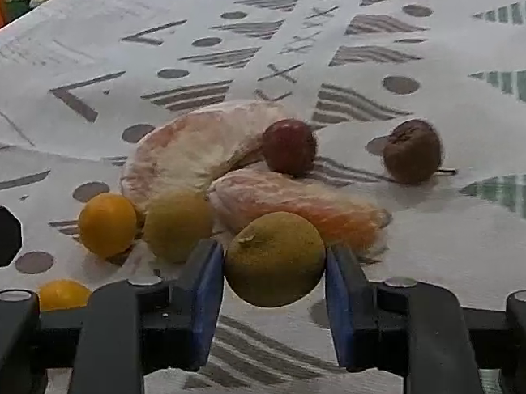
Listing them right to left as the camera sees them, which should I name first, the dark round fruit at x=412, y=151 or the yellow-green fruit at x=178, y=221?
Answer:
the dark round fruit
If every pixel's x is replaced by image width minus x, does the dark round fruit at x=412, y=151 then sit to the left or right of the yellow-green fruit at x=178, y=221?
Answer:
left
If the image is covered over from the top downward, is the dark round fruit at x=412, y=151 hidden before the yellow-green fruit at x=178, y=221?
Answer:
yes
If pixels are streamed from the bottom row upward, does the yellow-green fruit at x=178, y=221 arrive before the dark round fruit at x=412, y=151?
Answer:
yes
